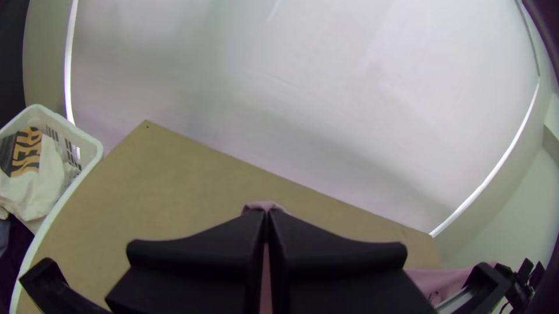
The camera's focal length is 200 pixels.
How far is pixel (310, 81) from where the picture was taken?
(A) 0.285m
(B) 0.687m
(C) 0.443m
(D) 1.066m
C
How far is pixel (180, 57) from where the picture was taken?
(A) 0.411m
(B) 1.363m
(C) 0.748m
A
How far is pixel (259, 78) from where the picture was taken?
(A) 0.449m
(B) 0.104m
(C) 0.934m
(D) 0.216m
A
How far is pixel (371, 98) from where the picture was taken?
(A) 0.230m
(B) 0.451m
B
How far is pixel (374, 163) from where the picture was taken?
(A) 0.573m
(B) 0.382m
A
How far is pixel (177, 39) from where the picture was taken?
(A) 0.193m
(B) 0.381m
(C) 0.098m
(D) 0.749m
B
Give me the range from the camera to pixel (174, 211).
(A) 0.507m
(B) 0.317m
B
